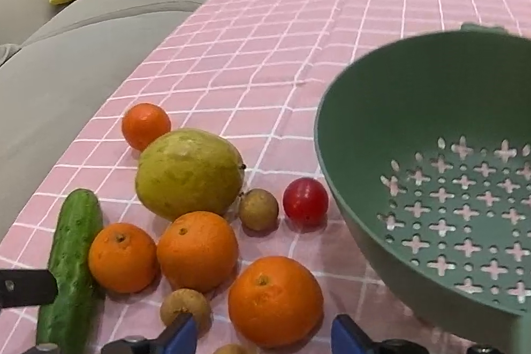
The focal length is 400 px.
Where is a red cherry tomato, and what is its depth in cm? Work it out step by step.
Position in the image: (306, 201)
Edges: (305, 177), (305, 225)
Apparent size = 225 − 177 = 48 px
Actual size ≈ 2.9 cm
Depth = focal length × actual size ÷ apparent size = 400 × 2.9 ÷ 48 = 24.2 cm
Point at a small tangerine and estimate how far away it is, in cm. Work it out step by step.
Position in the image: (145, 125)
Edges: (124, 138), (163, 109)
Apparent size = √((163 − 124)² + (138 − 109)²) = 49 px
Actual size ≈ 4.1 cm
Depth = focal length × actual size ÷ apparent size = 400 × 4.1 ÷ 49 = 33.5 cm
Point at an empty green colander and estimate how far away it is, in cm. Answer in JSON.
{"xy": [506, 199], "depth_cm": 21.7}
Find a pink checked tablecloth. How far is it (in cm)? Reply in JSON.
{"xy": [377, 0], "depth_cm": 45.0}
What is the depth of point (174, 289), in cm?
23.2
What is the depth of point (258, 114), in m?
0.334
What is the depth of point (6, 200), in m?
0.379
